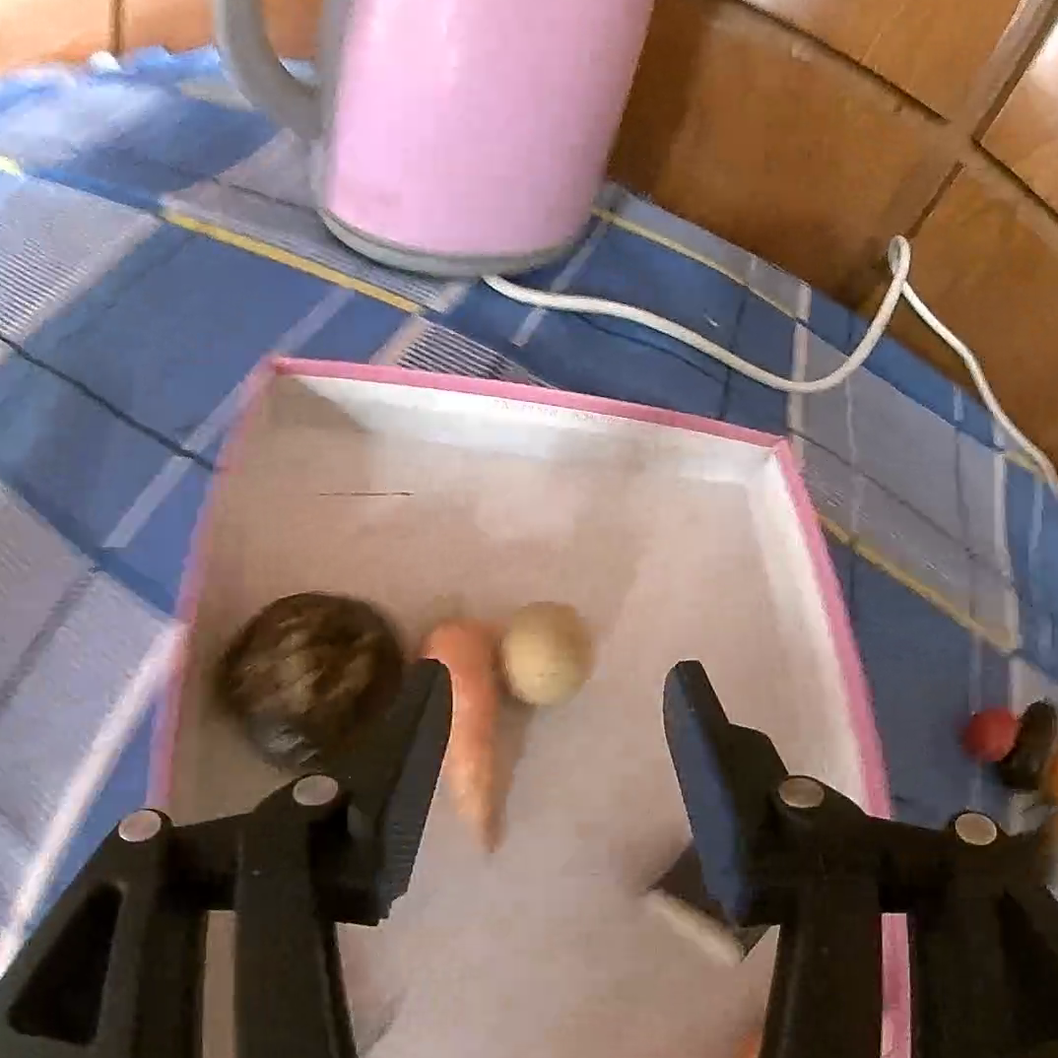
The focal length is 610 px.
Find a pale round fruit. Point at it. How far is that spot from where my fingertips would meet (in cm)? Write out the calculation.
Where the fingertips would meet: at (553, 672), depth ≈ 13.1 cm
Pale round fruit: at (548, 652), depth ≈ 15.6 cm
Forward = object depth − fingertip depth = 15.6 − 13.1 = 2.5 cm
Right of the fingertips ≈ -0.1 cm
Down from the fingertips ≈ 0.1 cm
Straight-line distance = √(forward² + right² + down²) = √(2.5² + (-0.1)² + 0.1²) = 2.5 cm
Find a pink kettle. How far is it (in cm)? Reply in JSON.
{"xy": [482, 46], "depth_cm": 18.0}
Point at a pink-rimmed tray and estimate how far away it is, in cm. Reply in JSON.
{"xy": [811, 543], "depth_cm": 20.1}
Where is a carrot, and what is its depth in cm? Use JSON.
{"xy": [469, 741], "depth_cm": 14.5}
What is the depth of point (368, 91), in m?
0.20
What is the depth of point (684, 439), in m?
0.21
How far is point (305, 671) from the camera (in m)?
0.13
